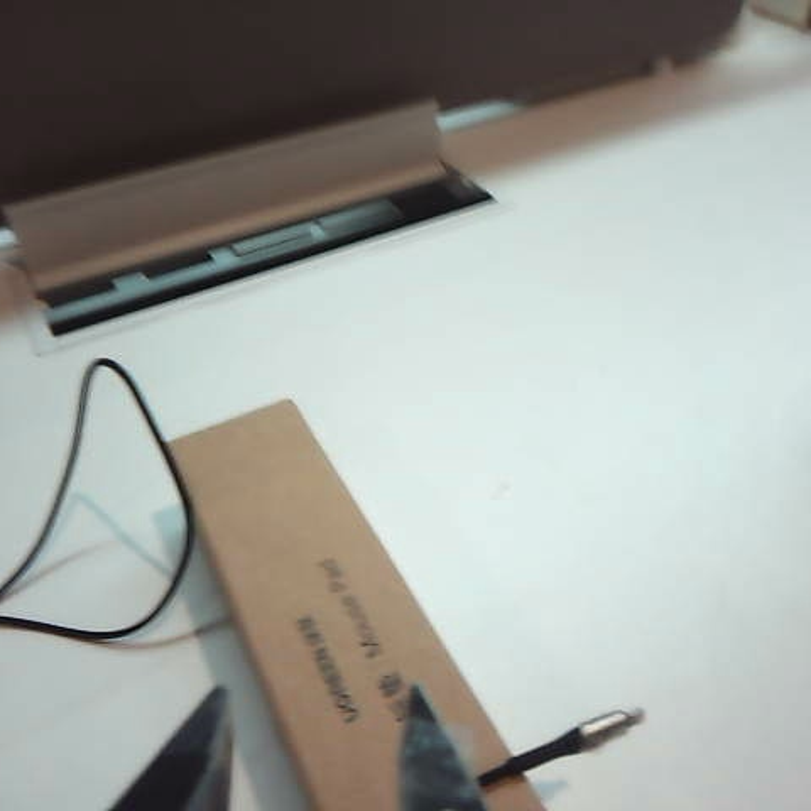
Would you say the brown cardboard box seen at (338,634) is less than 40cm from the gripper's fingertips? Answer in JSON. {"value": true}
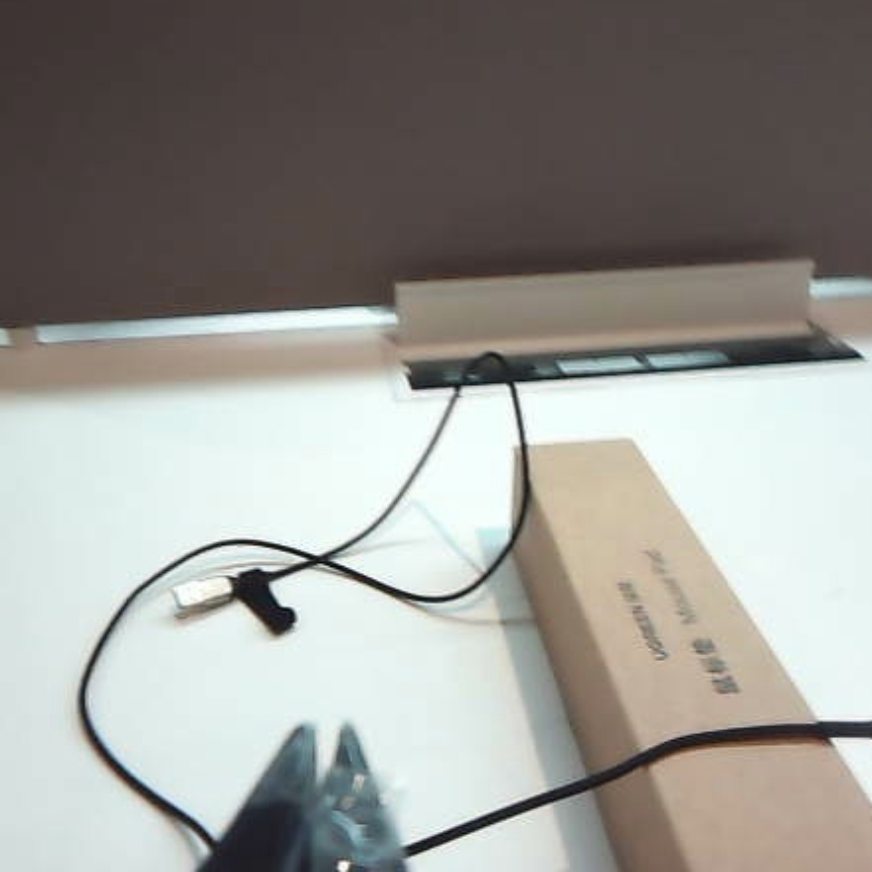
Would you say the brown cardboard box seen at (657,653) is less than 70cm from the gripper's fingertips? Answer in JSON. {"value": true}
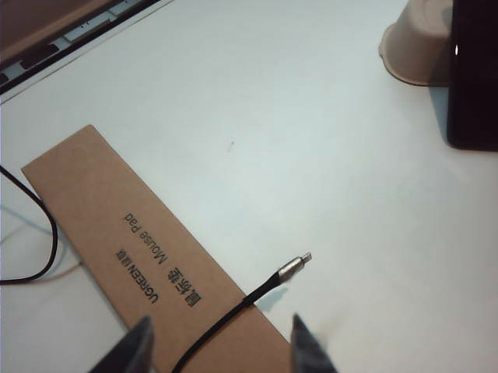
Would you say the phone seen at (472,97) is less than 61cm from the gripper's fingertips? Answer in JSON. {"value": true}
